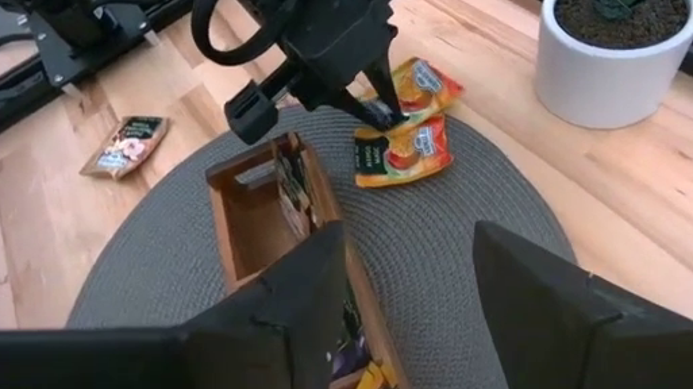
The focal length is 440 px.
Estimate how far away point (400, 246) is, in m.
0.307
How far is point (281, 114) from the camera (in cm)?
40.3
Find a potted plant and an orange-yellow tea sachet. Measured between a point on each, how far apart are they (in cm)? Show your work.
Potted plant: pixel (622, 8), depth ≈ 27.4 cm
Orange-yellow tea sachet: pixel (399, 157), depth ≈ 33.9 cm
Offset in the image plane ≈ 16.6 cm
Depth offset = 33.9 - 27.4 = 6.5 cm
Distance = sqrt(offset in the image plane^2 + depth offset^2) = sqrt(16.6^2 + 6.5^2) = 17.8 cm
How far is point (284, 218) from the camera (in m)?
0.326
